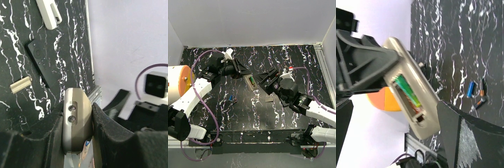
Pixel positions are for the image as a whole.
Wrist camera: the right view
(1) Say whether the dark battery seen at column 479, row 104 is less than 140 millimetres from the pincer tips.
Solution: No
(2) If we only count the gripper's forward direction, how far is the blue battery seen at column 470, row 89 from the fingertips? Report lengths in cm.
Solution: 16.2
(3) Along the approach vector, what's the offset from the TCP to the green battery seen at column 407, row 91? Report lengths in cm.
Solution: 2.5
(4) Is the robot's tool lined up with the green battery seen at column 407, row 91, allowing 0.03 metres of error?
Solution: Yes
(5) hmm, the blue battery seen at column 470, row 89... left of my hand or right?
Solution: right
